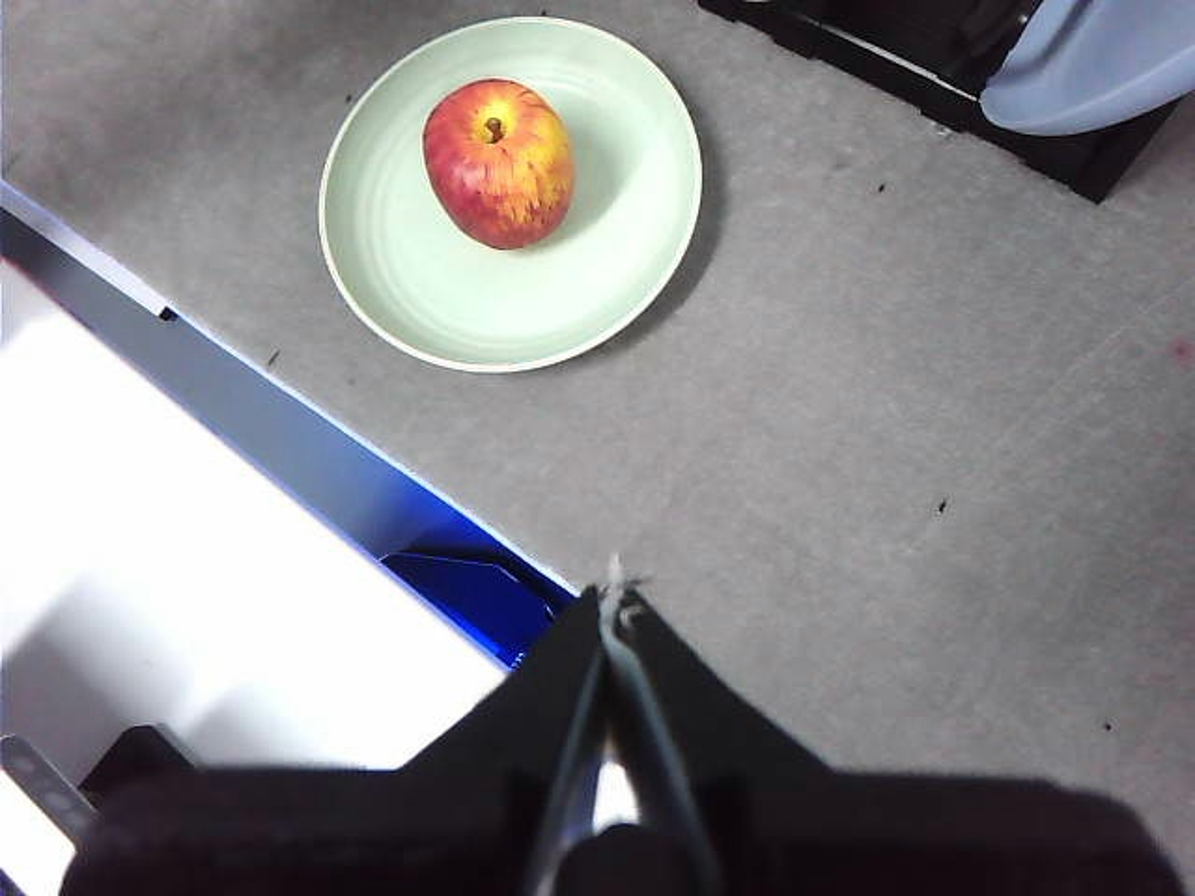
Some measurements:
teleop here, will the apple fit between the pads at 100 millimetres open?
Yep
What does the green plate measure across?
199 millimetres
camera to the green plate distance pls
439 millimetres
